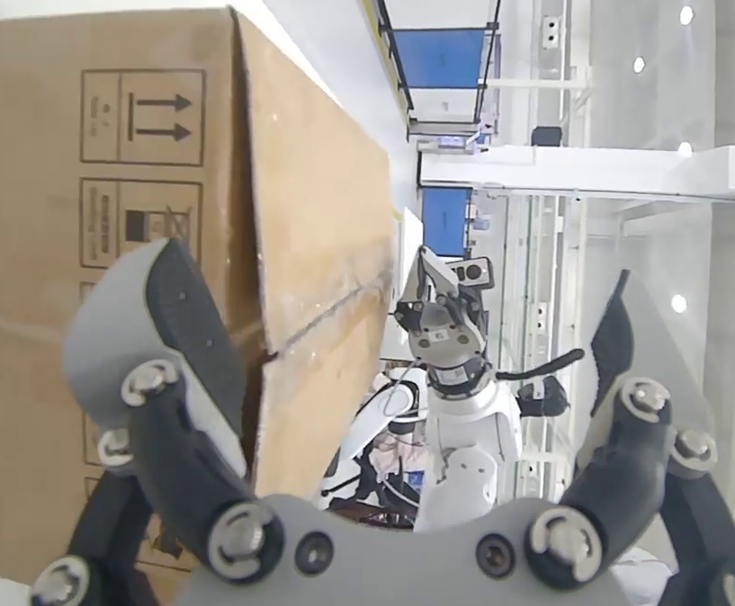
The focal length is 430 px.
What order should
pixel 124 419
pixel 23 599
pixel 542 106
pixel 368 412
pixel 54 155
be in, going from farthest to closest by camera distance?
1. pixel 542 106
2. pixel 368 412
3. pixel 23 599
4. pixel 54 155
5. pixel 124 419

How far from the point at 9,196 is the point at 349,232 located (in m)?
0.165

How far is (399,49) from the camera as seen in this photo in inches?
162.08

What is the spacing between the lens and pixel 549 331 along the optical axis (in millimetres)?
6648

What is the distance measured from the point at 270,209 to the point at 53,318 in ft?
0.302

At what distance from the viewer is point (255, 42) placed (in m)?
0.147

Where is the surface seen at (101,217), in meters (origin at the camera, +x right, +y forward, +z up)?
(-0.096, 0.157, 0.031)

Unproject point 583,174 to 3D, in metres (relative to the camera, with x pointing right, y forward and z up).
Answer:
(2.817, 5.256, 1.661)

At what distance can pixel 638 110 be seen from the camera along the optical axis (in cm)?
519.6

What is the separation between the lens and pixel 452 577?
6.1cm

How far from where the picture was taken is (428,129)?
604.5 centimetres

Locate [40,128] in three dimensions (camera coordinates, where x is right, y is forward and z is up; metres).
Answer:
(-0.120, 0.156, 0.064)

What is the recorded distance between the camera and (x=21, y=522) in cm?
19.0

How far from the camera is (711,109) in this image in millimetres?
4117

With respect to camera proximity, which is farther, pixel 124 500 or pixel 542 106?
pixel 542 106

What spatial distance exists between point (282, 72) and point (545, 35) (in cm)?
682.4

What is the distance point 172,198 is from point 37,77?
0.231 feet

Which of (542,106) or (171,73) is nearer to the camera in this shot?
(171,73)

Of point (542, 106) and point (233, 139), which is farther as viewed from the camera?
point (542, 106)

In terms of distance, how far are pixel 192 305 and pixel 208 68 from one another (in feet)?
0.292

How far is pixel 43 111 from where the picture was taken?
6.08 inches

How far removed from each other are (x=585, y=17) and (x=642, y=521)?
23.551ft

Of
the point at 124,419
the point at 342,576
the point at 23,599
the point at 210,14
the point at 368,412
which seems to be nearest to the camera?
the point at 342,576
